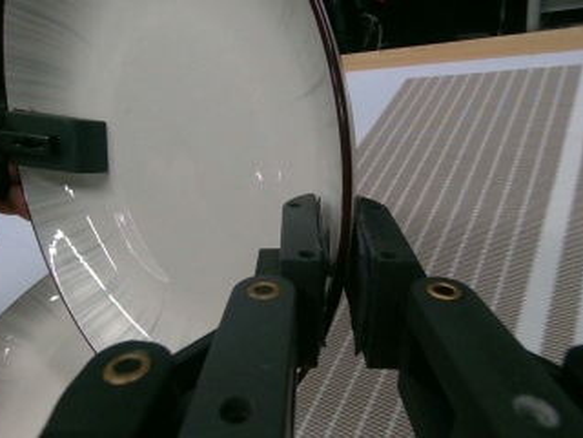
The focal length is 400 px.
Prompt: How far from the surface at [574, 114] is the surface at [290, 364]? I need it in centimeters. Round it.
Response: About 31 cm

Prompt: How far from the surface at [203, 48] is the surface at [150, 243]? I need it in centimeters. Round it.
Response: About 9 cm

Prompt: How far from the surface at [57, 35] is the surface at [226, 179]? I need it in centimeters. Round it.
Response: About 10 cm

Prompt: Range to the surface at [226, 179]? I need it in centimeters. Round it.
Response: About 14 cm

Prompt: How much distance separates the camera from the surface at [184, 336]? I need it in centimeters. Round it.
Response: About 16 cm

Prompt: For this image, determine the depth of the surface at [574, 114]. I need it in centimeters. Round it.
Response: About 27 cm

